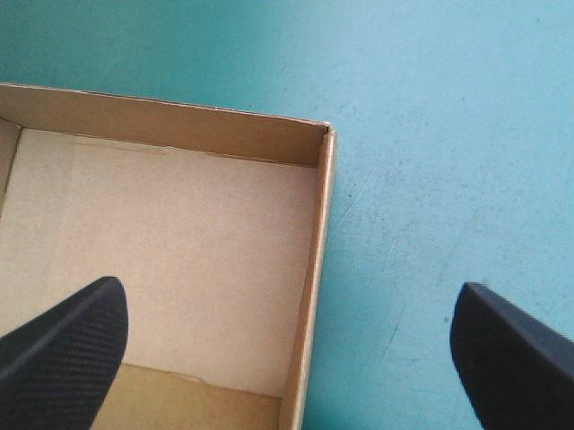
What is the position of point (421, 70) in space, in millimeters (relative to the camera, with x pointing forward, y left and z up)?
(359, -110, 100)

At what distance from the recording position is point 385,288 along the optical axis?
0.34 meters

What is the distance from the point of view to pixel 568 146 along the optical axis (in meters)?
0.34

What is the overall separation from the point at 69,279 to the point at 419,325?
0.911 ft

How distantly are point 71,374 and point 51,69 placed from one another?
368mm

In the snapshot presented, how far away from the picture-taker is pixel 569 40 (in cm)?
35.0

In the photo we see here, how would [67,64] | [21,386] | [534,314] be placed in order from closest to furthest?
[21,386] → [534,314] → [67,64]

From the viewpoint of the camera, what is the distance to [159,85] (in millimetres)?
379

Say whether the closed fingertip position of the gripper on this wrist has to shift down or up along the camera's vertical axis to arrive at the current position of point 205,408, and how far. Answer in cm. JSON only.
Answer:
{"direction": "down", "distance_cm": 11.9}

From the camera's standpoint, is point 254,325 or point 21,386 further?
point 254,325

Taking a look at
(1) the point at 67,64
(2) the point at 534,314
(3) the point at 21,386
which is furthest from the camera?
(1) the point at 67,64

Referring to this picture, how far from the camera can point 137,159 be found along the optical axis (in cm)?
37.2

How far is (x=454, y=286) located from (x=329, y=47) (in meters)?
0.21

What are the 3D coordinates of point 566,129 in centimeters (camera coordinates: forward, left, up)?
(34.2, -21.5, 5.0)

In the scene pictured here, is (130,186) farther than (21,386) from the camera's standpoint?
Yes

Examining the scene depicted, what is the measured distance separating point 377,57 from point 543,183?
0.16 metres

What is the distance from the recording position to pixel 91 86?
38.5 cm

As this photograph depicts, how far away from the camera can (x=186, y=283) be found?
352mm

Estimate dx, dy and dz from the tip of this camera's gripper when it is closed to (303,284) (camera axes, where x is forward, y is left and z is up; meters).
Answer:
(0.221, -0.013, -0.038)

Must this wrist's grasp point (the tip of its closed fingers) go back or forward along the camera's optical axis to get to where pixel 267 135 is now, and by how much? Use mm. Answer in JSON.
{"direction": "forward", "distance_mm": 171}

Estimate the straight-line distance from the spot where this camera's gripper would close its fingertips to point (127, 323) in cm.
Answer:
4.5

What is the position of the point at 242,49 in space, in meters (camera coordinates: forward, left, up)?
(0.376, 0.036, 0.122)

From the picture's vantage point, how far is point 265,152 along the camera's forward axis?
0.34 meters

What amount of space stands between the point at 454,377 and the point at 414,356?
3.1cm

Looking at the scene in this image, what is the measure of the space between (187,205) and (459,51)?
0.25 metres

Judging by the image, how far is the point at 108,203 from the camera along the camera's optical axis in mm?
368
